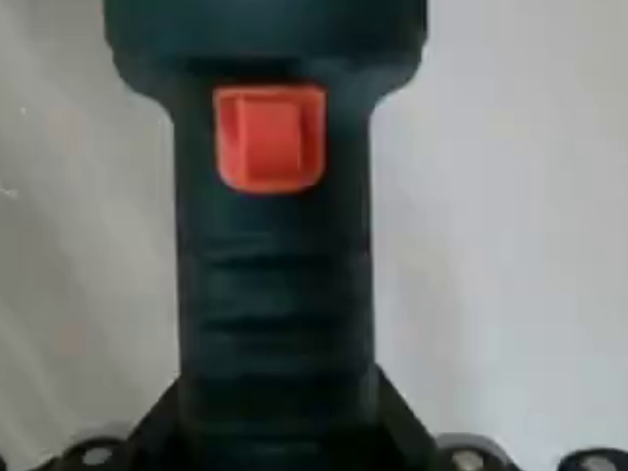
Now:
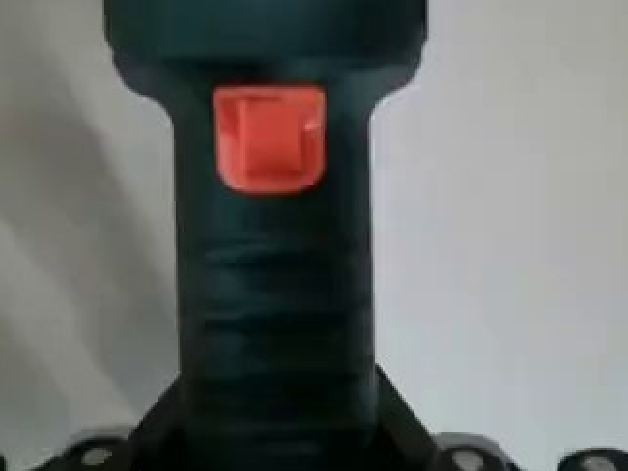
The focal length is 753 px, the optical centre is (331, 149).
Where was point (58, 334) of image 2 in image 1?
[167, 377]
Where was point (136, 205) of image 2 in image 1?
hidden
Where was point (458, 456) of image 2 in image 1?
on the gripper
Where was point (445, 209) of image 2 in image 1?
[539, 271]
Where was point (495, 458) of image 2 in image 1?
on the gripper
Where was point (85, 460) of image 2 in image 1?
on the gripper
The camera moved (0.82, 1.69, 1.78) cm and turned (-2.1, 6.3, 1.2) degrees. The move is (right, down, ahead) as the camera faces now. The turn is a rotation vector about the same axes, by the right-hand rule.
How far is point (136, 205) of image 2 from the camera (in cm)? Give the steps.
Match in image 1: hidden, so can't triangulate
Estimated depth ≈ 34.3 cm
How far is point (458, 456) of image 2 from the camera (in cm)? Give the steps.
Match in image 1: it moves with the camera, so can't triangulate
Estimated depth ≈ 10.9 cm
